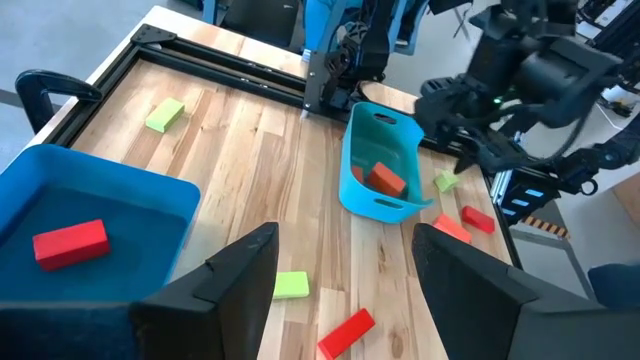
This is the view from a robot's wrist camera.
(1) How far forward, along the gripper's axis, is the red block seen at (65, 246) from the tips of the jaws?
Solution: About 18.8 cm.
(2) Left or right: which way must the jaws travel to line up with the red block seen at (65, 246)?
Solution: Left!
